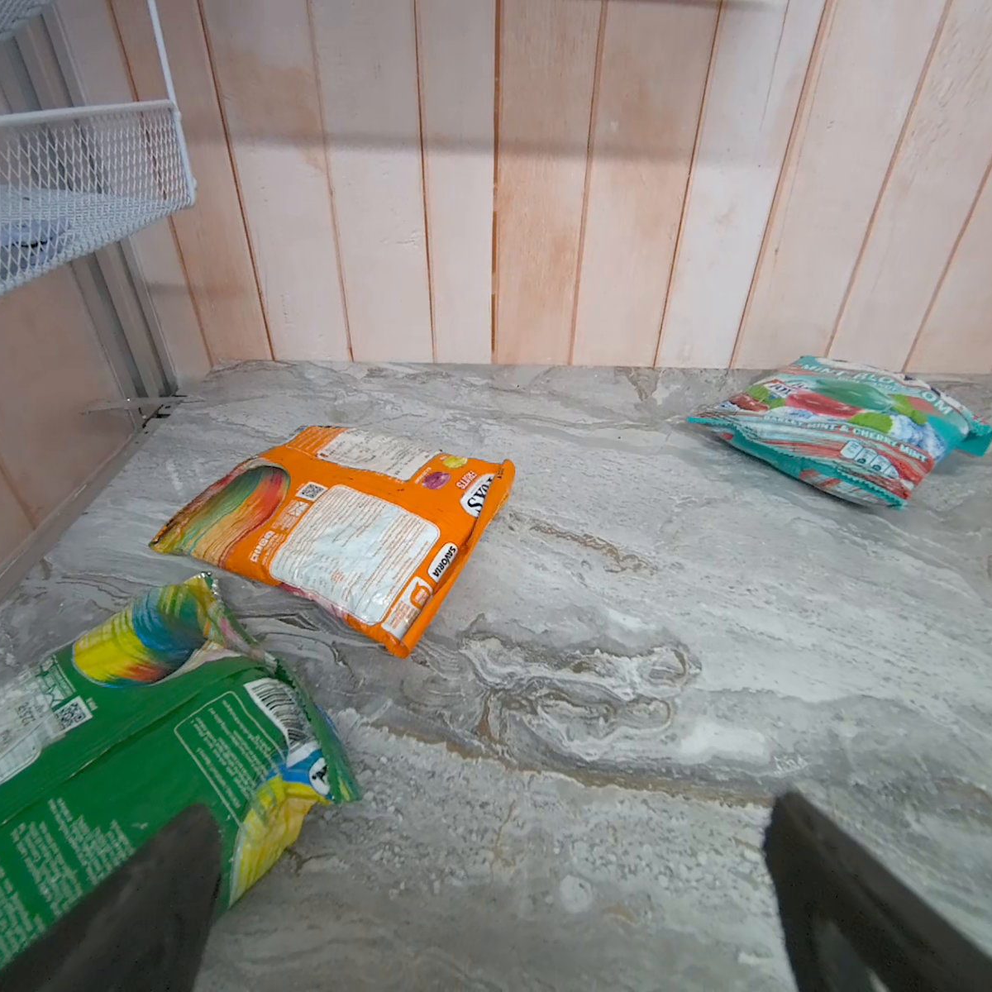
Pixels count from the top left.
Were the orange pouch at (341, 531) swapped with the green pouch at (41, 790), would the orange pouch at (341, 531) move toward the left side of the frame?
yes
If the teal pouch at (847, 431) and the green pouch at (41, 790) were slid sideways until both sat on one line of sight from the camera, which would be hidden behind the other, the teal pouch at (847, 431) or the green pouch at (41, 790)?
the teal pouch
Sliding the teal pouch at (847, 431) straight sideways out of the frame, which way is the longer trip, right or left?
left
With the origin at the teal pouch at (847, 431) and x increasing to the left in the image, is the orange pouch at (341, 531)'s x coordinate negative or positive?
positive
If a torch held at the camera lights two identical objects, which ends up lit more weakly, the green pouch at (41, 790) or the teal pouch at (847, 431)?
the teal pouch
